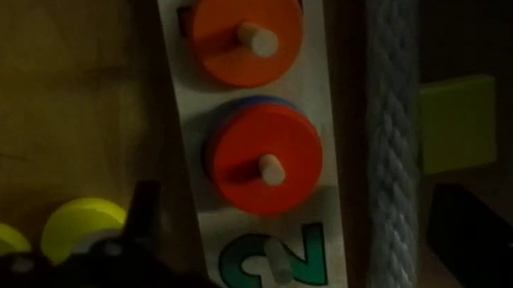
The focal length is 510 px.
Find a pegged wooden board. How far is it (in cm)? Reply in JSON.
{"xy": [199, 96], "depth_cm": 17.4}
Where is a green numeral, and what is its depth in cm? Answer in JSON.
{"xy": [231, 267], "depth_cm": 19.6}
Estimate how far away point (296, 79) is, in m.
0.171
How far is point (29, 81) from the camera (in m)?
0.179
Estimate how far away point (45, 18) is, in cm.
17.3
